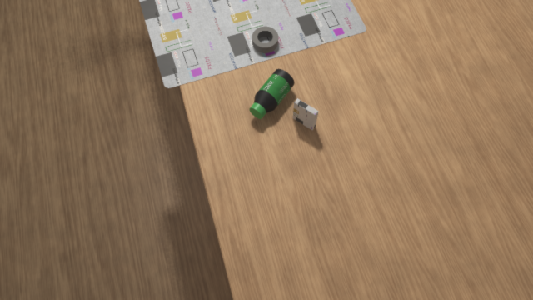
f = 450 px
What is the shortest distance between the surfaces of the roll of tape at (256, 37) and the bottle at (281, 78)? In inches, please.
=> 2.5
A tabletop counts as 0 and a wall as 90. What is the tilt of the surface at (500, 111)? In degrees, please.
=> 0
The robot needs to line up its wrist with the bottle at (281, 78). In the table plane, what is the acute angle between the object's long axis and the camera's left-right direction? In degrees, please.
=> 55
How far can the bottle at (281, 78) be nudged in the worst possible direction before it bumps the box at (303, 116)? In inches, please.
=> 1.3
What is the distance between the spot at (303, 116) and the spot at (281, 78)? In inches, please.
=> 3.3
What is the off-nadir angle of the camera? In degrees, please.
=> 25
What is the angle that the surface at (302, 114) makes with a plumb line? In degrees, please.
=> 0
